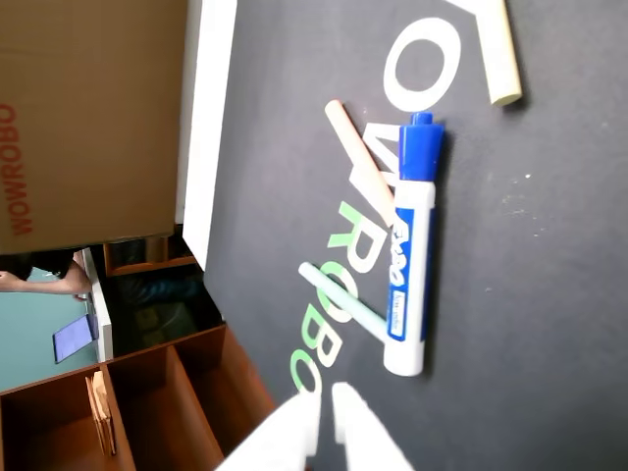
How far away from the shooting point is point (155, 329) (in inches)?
73.58

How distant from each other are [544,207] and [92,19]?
1.493 feet

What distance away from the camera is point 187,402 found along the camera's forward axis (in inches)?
57.34

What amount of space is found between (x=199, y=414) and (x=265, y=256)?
1357 millimetres

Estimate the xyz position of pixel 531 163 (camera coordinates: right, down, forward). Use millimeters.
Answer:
(81, -28, 126)

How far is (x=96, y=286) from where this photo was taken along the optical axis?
1457 millimetres

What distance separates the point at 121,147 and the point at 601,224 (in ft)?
1.618

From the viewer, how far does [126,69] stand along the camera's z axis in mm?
403

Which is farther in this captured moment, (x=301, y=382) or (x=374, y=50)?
(x=301, y=382)

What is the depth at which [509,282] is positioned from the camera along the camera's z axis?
0.450 ft

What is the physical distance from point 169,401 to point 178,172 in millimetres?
1472

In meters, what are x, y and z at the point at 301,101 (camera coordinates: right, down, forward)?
(-0.007, -0.092, 0.226)

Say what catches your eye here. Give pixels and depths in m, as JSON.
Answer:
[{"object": "cardboard box", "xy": [88, 118], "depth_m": 0.407}, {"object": "blue marker", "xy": [407, 264], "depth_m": 0.154}]

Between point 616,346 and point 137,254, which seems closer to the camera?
point 616,346

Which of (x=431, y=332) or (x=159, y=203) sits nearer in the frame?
(x=431, y=332)

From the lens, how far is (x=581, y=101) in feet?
0.366

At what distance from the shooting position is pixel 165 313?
6.167 feet

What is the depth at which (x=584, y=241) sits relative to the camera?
116mm
